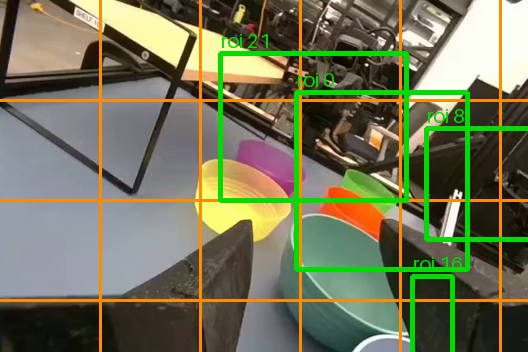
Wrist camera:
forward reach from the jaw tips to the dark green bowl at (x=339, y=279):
23.0 cm
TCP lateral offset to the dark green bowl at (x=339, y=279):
right by 5.3 cm
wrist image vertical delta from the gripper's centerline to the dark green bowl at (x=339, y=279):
down by 19.6 cm
